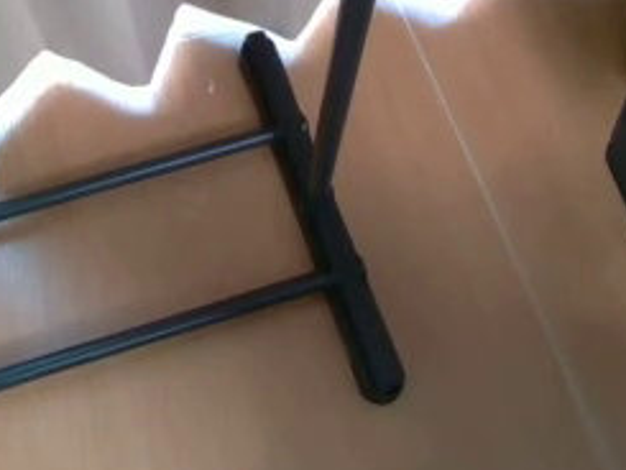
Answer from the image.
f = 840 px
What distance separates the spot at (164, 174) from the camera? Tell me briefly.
It's roughly 85.3 centimeters from the lens.
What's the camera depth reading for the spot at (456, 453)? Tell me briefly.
Roughly 78.3 centimeters from the viewpoint.
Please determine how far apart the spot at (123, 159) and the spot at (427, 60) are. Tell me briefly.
About 35.4 centimeters apart.
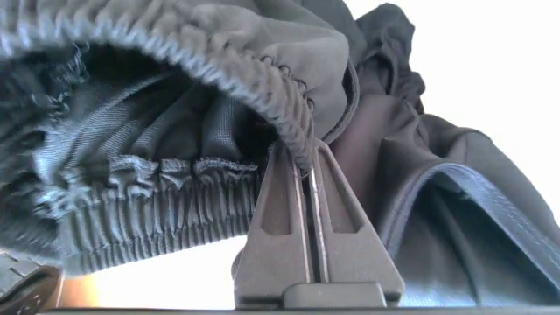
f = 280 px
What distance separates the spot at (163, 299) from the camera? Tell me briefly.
It's roughly 50.5 centimeters from the lens.
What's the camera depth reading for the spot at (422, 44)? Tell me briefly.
Roughly 40.0 centimeters from the viewpoint.
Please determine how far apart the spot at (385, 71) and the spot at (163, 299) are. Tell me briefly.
About 52.3 centimeters apart.
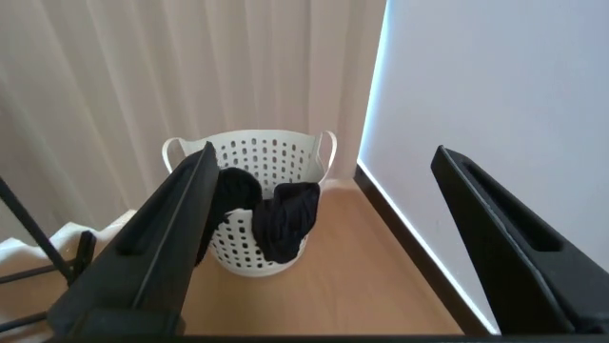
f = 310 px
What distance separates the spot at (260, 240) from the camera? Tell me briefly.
It's roughly 69.8 centimeters from the lens.
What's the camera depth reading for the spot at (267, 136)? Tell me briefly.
Roughly 101.5 centimeters from the viewpoint.
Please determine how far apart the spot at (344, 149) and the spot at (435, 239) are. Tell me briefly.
About 45.4 centimeters apart.
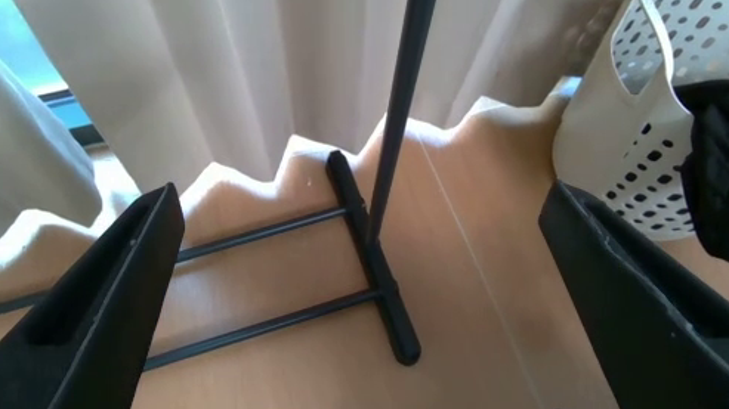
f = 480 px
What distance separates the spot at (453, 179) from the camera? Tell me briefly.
It's roughly 94.2 centimeters from the lens.
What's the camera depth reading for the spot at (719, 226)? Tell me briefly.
Roughly 58.9 centimeters from the viewpoint.
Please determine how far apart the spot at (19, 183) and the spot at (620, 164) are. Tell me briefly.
About 92.0 centimeters apart.
